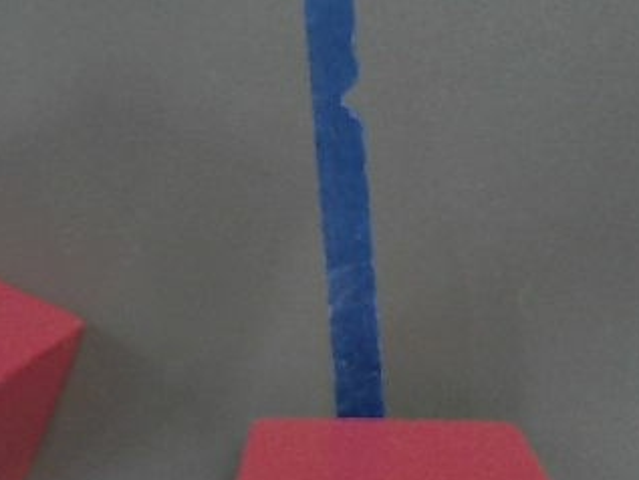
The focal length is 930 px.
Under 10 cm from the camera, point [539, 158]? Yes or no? no
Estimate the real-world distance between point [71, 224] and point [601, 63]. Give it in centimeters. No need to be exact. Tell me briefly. My estimate is 11 cm.
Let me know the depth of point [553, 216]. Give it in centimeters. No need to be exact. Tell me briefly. Approximately 19 cm.
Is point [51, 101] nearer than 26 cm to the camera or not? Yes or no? yes
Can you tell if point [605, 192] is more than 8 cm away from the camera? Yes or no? yes
